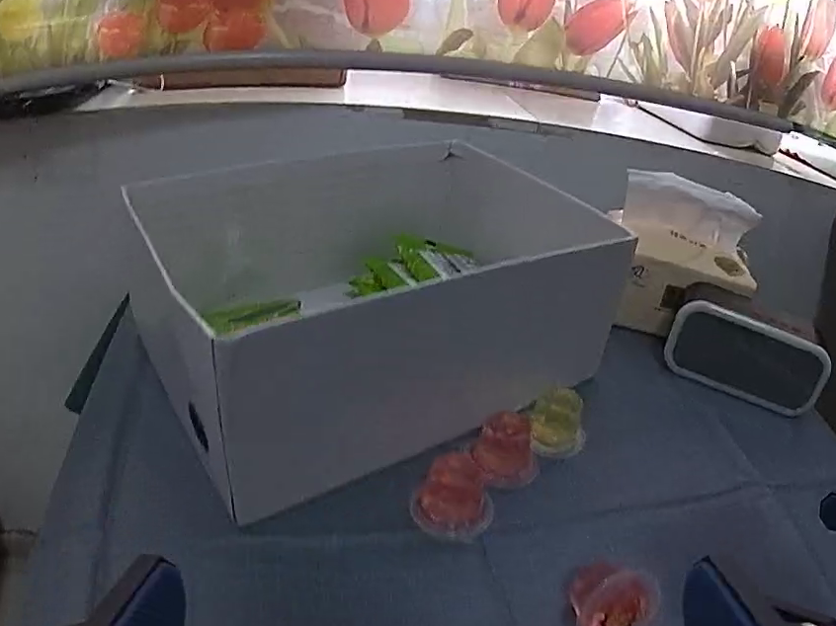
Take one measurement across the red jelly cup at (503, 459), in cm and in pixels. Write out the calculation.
Physical size ≈ 4.5 cm
Endpoints: (496, 413), (508, 486)
Size in the image = sqrt((508 - 496)^2 + (486 - 413)^2) = 74 px
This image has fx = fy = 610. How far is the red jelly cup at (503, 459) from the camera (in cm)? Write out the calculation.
Depth = focal length * physical size / size in the image = 610 * 4.5 / 74 = 37.1 cm
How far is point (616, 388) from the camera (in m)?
0.449
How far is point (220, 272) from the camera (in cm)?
43.3
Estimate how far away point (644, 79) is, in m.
0.569
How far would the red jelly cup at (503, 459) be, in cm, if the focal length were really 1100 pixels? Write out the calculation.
Depth = focal length * physical size / size in the image = 1100 * 4.5 / 74 = 66.9 cm
